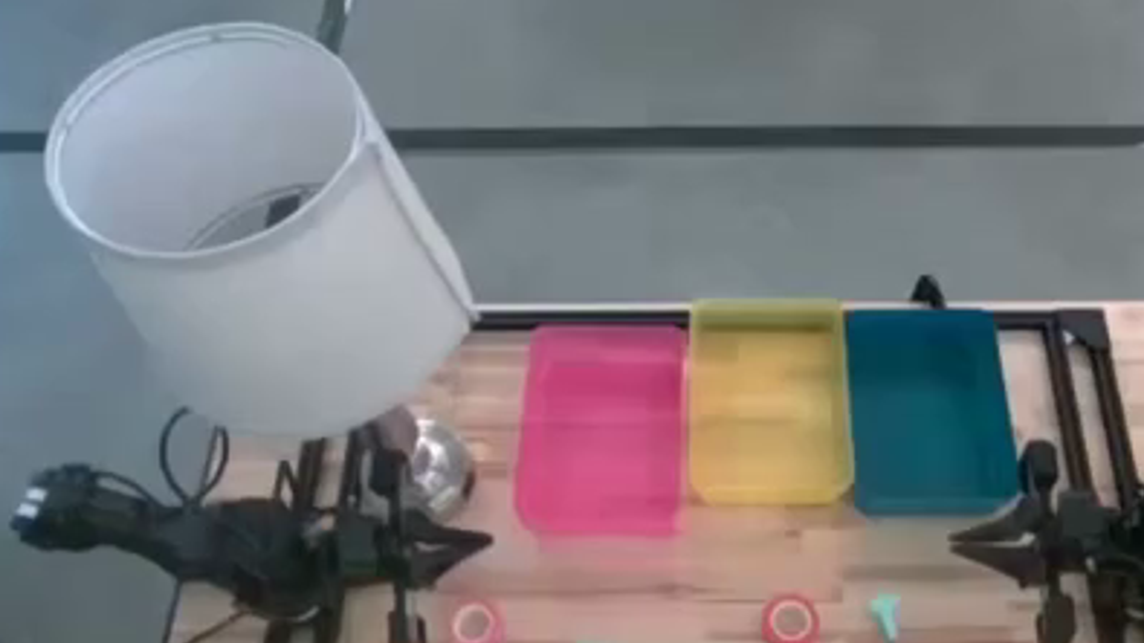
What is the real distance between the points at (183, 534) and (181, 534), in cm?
0.3
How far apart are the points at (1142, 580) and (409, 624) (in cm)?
70.7
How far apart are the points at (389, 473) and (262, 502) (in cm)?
11.7
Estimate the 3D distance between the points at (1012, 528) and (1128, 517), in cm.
10.0
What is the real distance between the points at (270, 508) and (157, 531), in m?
0.160
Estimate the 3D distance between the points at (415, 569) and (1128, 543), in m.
0.647
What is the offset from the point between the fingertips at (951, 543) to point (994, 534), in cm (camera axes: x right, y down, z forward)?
3.9, -0.9, -0.6
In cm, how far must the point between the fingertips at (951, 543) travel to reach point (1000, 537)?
4.8
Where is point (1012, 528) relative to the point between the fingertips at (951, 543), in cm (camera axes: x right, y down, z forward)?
5.1, -1.5, -1.7
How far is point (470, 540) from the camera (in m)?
0.881
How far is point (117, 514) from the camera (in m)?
0.864
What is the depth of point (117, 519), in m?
0.862
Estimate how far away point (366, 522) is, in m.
0.808
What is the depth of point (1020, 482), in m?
0.908
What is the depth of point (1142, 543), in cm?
81.7
